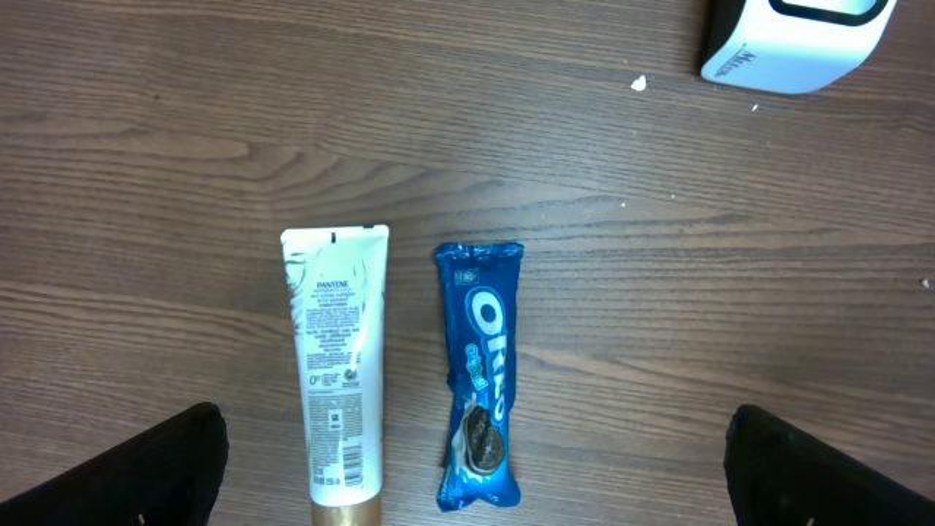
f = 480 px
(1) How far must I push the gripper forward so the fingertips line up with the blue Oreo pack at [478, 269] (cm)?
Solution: 22.3 cm along the approach axis.
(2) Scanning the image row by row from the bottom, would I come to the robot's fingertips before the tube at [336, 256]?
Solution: Yes.
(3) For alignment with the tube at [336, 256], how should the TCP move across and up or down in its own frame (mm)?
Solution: The in-plane displacement from the gripper axis to the tube at [336, 256] amounts to 95 mm to the left and 71 mm down.
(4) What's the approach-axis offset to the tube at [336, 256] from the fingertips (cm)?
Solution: 23.6 cm in the pointing direction.
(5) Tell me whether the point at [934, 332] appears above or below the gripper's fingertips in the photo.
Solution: The point at [934, 332] appears above the gripper's fingertips in the photo.
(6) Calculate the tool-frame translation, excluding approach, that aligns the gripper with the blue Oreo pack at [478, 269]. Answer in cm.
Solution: Move 0.5 cm to the right and 7.5 cm down.
